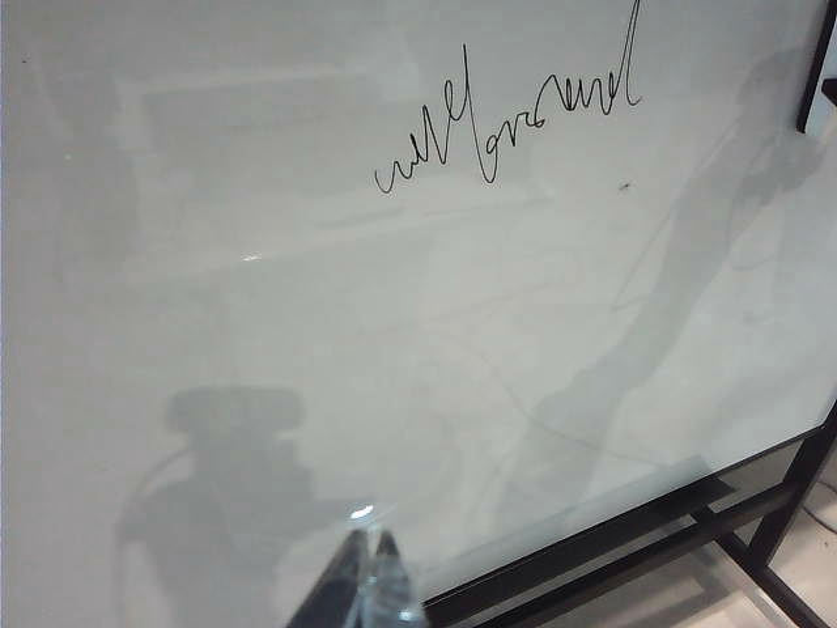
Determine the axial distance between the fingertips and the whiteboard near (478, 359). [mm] About 336 mm.
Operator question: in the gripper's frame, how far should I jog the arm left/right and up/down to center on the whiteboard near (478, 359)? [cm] Right 4 cm, down 18 cm.
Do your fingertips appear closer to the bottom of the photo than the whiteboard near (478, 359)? Yes.
